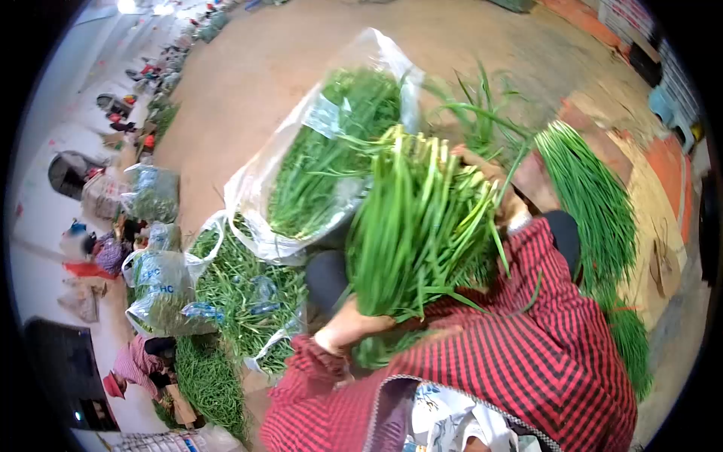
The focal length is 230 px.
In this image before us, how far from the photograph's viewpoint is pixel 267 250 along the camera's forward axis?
609 mm

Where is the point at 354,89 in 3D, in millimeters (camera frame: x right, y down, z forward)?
(-26, -366, 529)

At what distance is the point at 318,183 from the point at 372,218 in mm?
319

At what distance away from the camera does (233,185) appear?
1.777ft

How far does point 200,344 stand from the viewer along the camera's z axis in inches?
46.61

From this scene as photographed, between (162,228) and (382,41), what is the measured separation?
6.644 ft

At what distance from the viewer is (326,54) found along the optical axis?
1.47 m

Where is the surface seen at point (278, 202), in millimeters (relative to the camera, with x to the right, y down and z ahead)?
(-241, -74, 620)

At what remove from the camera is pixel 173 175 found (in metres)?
1.77

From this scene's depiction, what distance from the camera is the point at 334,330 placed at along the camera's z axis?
1.093ft

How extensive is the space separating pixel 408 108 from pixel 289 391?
585 mm

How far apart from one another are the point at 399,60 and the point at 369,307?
0.49 meters

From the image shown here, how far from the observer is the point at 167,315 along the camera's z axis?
0.82m

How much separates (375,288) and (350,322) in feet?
0.23

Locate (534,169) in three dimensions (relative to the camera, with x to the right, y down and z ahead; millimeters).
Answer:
(443, -155, 466)

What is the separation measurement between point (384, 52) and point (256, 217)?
0.55 metres

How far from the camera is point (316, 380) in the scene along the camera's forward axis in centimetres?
29.7

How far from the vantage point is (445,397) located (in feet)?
0.59
